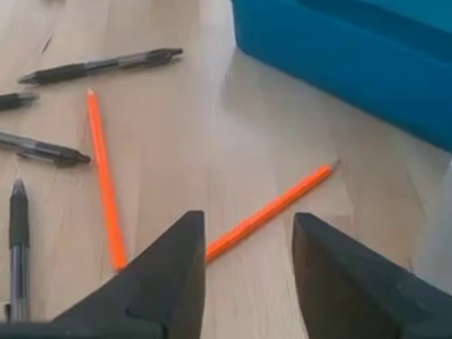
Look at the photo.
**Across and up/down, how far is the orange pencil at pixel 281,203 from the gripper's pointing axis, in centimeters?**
Shift 3.9cm to the right and 6.8cm down.

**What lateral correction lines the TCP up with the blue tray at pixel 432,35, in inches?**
About 8.4in to the right.

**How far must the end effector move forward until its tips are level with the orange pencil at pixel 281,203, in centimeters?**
Roughly 17.1cm.

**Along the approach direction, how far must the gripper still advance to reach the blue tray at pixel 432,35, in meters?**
That'd be 0.362m.

